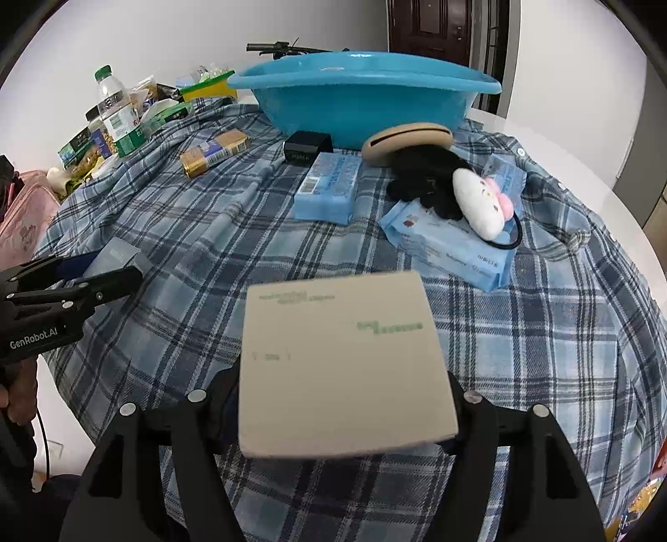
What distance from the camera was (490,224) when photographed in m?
0.12

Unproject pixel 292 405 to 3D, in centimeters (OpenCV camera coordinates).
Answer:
(-1.2, 3.7, 6.8)

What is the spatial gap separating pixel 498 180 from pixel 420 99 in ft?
0.32

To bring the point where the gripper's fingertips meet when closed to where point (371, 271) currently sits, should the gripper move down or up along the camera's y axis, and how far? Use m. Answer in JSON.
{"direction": "up", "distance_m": 0.041}

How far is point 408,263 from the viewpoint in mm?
160

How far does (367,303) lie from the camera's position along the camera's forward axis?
0.09 m

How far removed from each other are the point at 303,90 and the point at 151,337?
0.743 ft

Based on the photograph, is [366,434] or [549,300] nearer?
[366,434]

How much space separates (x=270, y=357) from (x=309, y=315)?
0.02 m

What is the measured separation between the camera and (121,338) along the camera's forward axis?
14.0 cm

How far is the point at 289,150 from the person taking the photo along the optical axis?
22.8cm

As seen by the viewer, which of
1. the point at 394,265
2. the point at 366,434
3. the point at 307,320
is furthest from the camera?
the point at 394,265

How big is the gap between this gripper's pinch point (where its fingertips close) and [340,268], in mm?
53

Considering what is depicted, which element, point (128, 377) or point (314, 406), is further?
point (128, 377)

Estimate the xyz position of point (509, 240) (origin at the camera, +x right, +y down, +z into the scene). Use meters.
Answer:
(0.115, -0.025, 0.137)

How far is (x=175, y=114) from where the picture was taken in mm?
389

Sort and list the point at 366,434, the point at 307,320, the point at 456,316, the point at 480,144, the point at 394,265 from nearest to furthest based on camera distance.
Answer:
the point at 366,434
the point at 307,320
the point at 456,316
the point at 394,265
the point at 480,144

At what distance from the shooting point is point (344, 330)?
3.23 inches

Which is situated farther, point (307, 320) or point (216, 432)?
point (307, 320)

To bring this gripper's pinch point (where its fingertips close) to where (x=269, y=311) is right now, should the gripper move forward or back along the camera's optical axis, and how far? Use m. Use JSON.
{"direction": "back", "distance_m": 0.042}

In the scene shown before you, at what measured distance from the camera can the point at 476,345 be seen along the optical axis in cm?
12.2

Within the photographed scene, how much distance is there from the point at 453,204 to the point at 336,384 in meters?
0.13

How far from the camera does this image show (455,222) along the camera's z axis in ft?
0.49

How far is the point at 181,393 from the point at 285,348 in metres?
0.09

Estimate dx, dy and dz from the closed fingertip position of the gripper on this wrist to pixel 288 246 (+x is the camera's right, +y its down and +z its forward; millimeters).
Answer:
(-31, -59, 46)

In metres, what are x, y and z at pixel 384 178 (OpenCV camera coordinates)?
(0.046, -0.088, 0.210)

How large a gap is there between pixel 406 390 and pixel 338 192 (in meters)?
0.14
